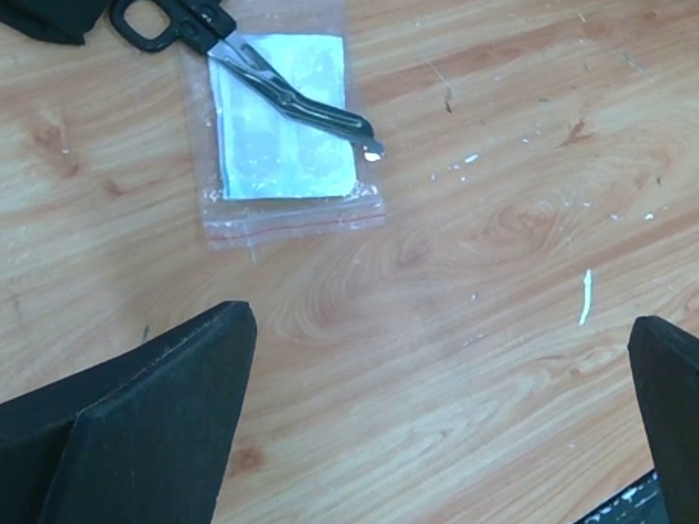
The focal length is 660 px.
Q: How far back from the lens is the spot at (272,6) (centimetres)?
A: 35.0cm
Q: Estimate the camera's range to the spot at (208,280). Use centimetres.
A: 32.8cm
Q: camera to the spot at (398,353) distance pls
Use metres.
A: 0.345m
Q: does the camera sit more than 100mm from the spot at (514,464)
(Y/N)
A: Y
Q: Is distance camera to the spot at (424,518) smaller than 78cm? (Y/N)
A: Y
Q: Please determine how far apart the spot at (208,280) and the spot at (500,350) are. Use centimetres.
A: 15.9cm
